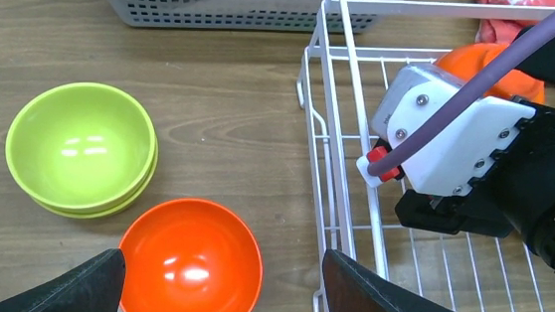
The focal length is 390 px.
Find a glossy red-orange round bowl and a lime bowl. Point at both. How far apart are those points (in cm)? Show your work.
Glossy red-orange round bowl: pixel (193, 279), depth ≈ 32.3 cm
Lime bowl: pixel (81, 148), depth ≈ 33.2 cm
Offset across the image ≈ 14.7 cm
Depth offset = 33.2 − 32.3 = 0.9 cm
Distance = √(offset across the image² + depth offset²) = √(14.7² + 0.9²) = 14.7 cm
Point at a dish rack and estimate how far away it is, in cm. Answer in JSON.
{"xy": [487, 279], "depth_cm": 37.5}
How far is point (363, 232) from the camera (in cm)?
37.7
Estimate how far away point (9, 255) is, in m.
0.337
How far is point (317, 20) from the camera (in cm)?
31.5
